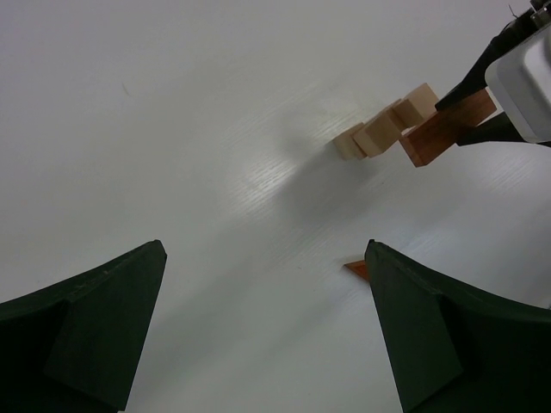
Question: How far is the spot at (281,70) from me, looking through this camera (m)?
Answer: Looks like 0.390 metres.

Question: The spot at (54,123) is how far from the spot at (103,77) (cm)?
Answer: roughly 6.8 centimetres

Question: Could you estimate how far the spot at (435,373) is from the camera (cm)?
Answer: It's about 8.4 centimetres away.

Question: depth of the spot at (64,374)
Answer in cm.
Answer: It's 8.3 centimetres away.

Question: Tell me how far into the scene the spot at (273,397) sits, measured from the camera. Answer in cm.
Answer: Roughly 36.8 centimetres.

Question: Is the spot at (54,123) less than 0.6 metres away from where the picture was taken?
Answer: yep

